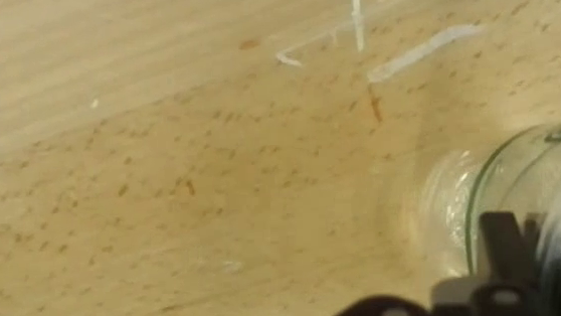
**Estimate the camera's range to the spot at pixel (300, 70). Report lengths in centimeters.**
Depth: 25.0 centimeters.

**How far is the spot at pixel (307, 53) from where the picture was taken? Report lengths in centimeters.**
25.0 centimeters or so.

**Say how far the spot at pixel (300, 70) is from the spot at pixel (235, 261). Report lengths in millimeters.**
That's roughly 68 millimeters.

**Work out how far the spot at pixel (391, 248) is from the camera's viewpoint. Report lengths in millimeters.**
I'd estimate 252 millimeters.

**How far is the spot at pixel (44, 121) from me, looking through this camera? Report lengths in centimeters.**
It's about 25.4 centimeters away.

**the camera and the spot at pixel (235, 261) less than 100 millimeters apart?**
No

